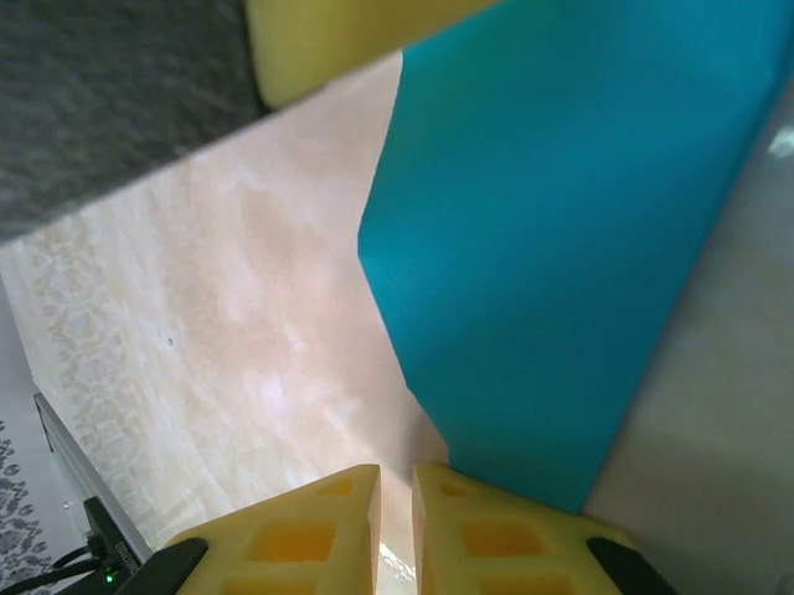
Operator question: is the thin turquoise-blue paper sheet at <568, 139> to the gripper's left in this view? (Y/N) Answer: N
